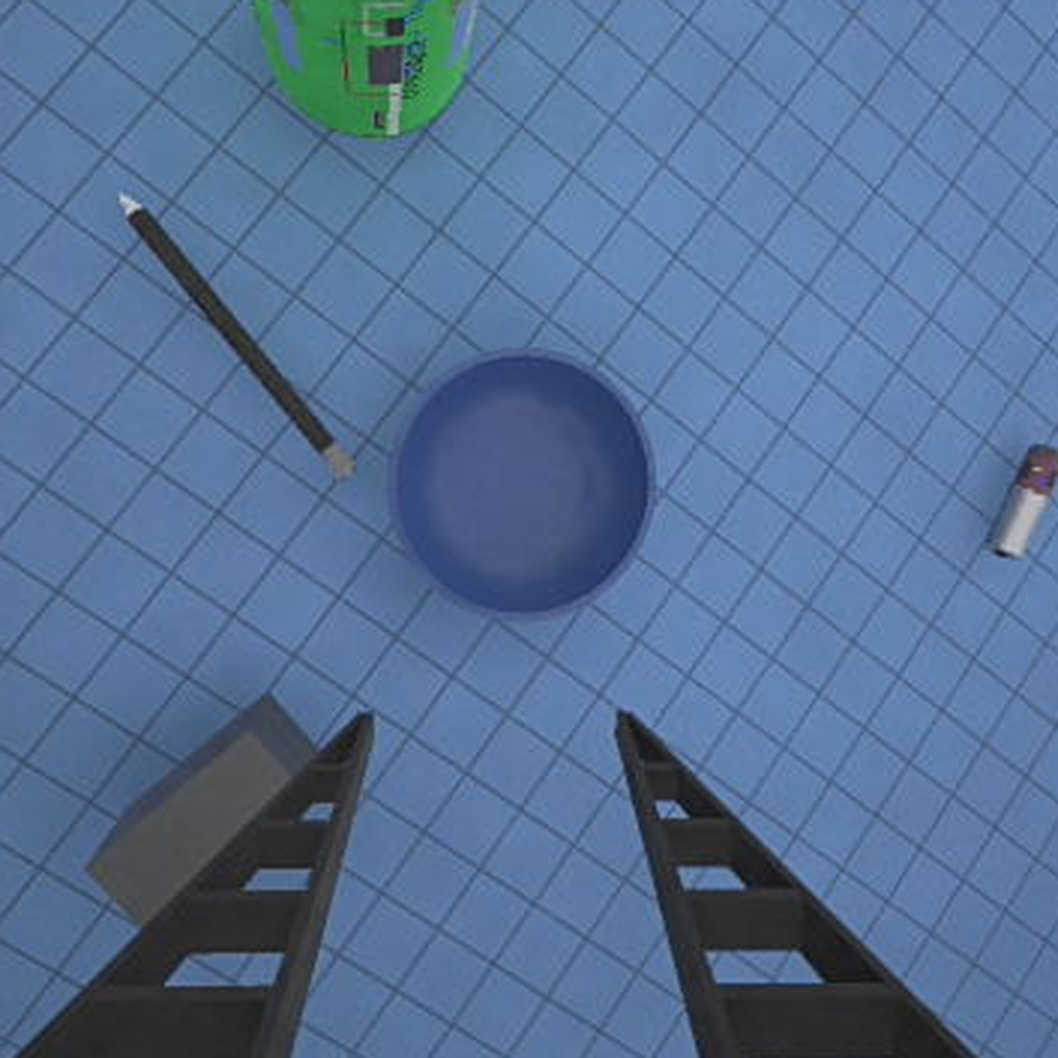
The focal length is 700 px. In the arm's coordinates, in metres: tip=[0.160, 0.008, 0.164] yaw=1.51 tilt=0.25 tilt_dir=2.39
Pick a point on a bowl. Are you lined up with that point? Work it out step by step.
Bowl: at (523, 484)
Where the gripper would land: (443, 596)
Offset right in the image ≈ 0.030 m
Offset up in the image ≈ 0.044 m
Image right, in the arm's axes = (cos(yaw), sin(yaw)) = (cos(1.51), sin(1.51)) = (0.061, 0.998)
Image up, in the arm's axes = (-sin(yaw), cos(yaw)) = (-0.998, 0.061)
Move = offset right × image right + offset up × image up = 0.030 × (0.061, 0.998) + 0.044 × (-0.998, 0.061) = (-0.042, 0.033) m
New position = tip + move = (0.160, 0.008) + (-0.042, 0.033) = (0.118, 0.041) m
Distance to move = √((-0.042)² + 0.033²) = 0.053 m
Lined up (within 0.02 m)? 0.053 ≥ 0.02, so no
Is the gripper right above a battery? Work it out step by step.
Battery: at (1026, 502)
Where the gripper would land: (443, 596)
Offset right in the image ≈ 0.248 m
Offset up in the image ≈ 0.034 m
Image right, in the arm's axes = (cos(yaw), sin(yaw)) = (cos(1.51), sin(1.51)) = (0.061, 0.998)
Image up, in the arm's axes = (-sin(yaw), cos(yaw)) = (-0.998, 0.061)
Move = offset right × image right + offset up × image up = 0.248 × (0.061, 0.998) + 0.034 × (-0.998, 0.061) = (-0.019, 0.250) m
New position = tip + move = (0.160, 0.008) + (-0.019, 0.250) = (0.141, 0.258) m
Distance to move = √((-0.019)² + 0.250²) = 0.251 m
Lined up (within 0.02 m)? 0.251 ≥ 0.02, so no
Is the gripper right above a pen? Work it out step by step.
Pen: at (238, 337)
Where the gripper would land: (443, 596)
Offset right in the image ≈ -0.073 m
Offset up in the image ≈ 0.097 m
Image right, in the arm's axes = (cos(yaw), sin(yaw)) = (cos(1.51), sin(1.51)) = (0.061, 0.998)
Image up, in the arm's axes = (-sin(yaw), cos(yaw)) = (-0.998, 0.061)
Move = offset right × image right + offset up × image up = -0.073 × (0.061, 0.998) + 0.097 × (-0.998, 0.061) = (-0.101, -0.067) m
New position = tip + move = (0.160, 0.008) + (-0.101, -0.067) = (0.059, -0.059) m
Distance to move = √((-0.101)² + (-0.067)²) = 0.121 m
Lined up (within 0.02 m)? 0.121 ≥ 0.02, so no
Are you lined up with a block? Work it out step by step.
Block: at (199, 807)
Where the gripper would land: (443, 596)
Offset right in the image ≈ -0.080 m
Offset up in the image ≈ -0.055 m
Image right, in the arm's axes = (cos(yaw), sin(yaw)) = (cos(1.51), sin(1.51)) = (0.061, 0.998)
Image up, in the arm's axes = (-sin(yaw), cos(yaw)) = (-0.998, 0.061)
Move = offset right × image right + offset up × image up = -0.080 × (0.061, 0.998) + (-0.055) × (-0.998, 0.061) = (0.050, -0.083) m
New position = tip + move = (0.160, 0.008) + (0.050, -0.083) = (0.210, -0.075) m
Distance to move = √(0.050² + (-0.083)²) = 0.097 m
Lined up (within 0.02 m)? 0.097 ≥ 0.02, so no
